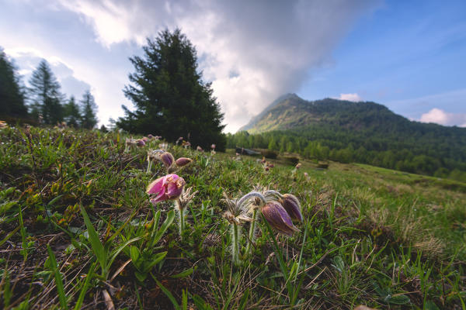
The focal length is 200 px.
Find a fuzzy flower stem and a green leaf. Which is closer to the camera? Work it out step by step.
Fuzzy flower stem: at (252, 232), depth ~ 30.6 cm
Green leaf: at (95, 240), depth ~ 24.3 cm
Depths: 24.3 < 30.6
Closer: green leaf
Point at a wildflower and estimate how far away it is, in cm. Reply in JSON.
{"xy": [239, 218], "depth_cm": 29.5}
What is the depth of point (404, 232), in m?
0.451
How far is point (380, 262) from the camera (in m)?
0.361
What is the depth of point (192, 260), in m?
0.305
